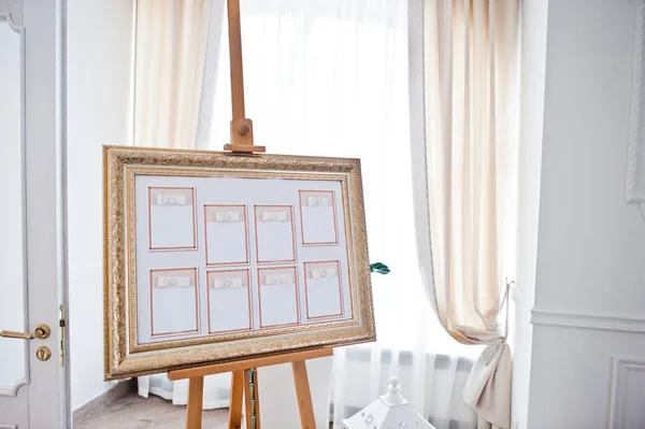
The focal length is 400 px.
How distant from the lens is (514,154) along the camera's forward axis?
2076 mm

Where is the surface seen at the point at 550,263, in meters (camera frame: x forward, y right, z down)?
(1.67, 0.95, 0.21)

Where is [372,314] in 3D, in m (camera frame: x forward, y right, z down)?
(1.35, 0.17, 0.34)

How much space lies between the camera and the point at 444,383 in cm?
217

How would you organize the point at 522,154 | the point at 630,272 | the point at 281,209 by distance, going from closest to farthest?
the point at 281,209 < the point at 630,272 < the point at 522,154

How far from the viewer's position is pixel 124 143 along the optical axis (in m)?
2.43

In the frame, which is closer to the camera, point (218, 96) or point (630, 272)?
point (630, 272)

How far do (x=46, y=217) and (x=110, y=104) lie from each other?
1.16 metres

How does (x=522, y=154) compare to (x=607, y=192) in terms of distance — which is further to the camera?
(x=522, y=154)

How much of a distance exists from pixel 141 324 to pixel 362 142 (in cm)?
150

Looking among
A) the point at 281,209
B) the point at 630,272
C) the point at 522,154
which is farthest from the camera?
the point at 522,154

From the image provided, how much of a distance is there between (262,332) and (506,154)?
1582 mm

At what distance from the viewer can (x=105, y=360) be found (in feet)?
3.34

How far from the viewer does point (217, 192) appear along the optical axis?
1.21 meters

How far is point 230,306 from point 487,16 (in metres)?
1.92

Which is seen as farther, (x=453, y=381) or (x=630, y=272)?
(x=453, y=381)

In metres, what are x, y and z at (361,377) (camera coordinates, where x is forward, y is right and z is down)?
(2.23, 0.22, 0.91)

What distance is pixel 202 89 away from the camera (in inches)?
84.4

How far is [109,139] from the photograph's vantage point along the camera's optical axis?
2363mm

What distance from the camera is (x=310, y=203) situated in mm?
1336

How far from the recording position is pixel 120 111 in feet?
7.88

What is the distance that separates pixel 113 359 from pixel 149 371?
0.31ft

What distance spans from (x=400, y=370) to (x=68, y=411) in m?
1.56
